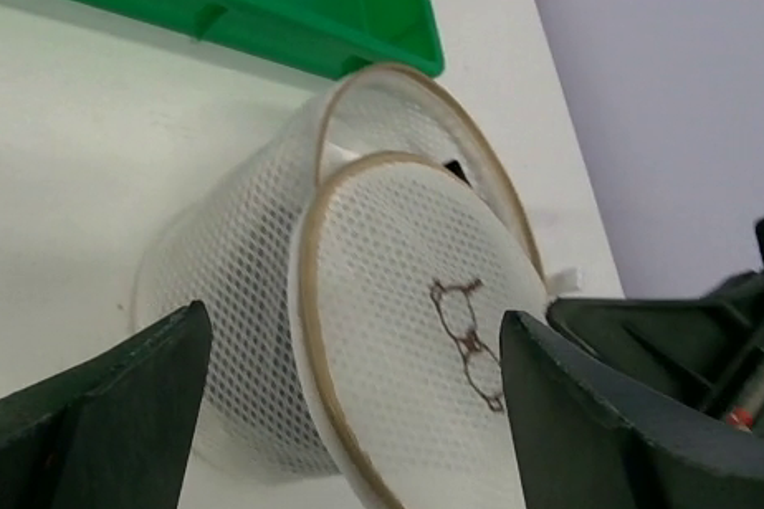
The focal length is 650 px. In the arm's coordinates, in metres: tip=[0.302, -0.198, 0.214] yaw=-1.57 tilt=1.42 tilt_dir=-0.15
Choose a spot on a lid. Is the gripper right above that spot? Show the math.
Lid: pixel (409, 271)
Going straight down, the gripper lands at: (35, 433)
Error right in the picture ≈ 0.069 m
Error up in the picture ≈ 0.050 m
Picture right, in the arm's axes = (cos(yaw), sin(yaw)) = (cos(-1.57), sin(-1.57)) = (0.001, -1.000)
Picture up, in the arm's axes = (-sin(yaw), cos(yaw)) = (1.000, 0.001)
Move = error right × picture right + error up × picture up = 0.069 × (0.001, -1.000) + 0.050 × (1.000, 0.001) = (0.050, -0.069) m
Goal = tip + move = (0.302, -0.198) + (0.050, -0.069) = (0.352, -0.267) m
Distance to move = √(0.050² + (-0.069)²) = 0.085 m
Lined up (within 0.02 m)? 0.085 ≥ 0.02, so no
